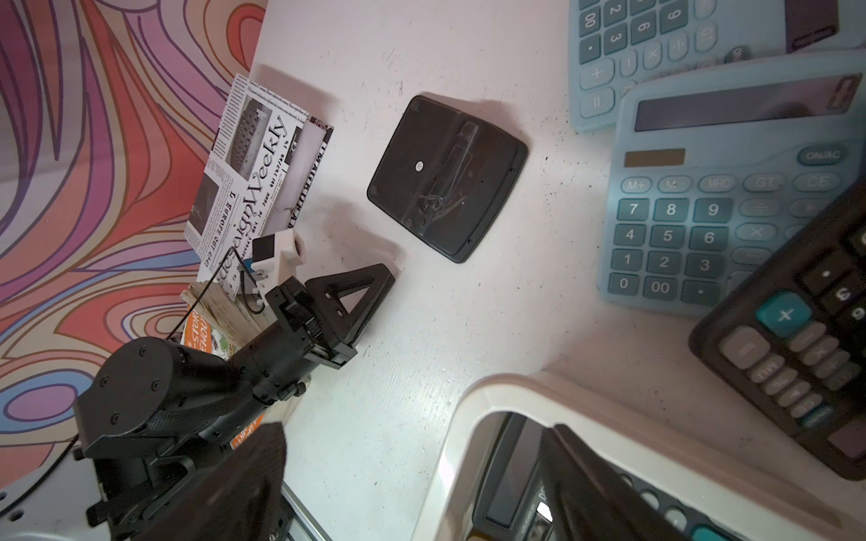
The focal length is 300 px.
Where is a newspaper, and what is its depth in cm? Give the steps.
Location: (260, 173)
Endpoints: (214, 272), (285, 100)
Size in the image = sqrt((285 - 214)^2 + (272 - 100)^2) = 186 px
Physical size ≈ 24.2 cm
Distance from the camera = focal length * physical size / size in the image = 300 * 24.2 / 186 = 39.0 cm
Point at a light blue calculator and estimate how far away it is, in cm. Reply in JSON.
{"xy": [738, 151], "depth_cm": 19.3}
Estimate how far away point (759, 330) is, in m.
0.147
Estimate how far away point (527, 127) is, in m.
0.281
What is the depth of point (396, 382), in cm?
33.4
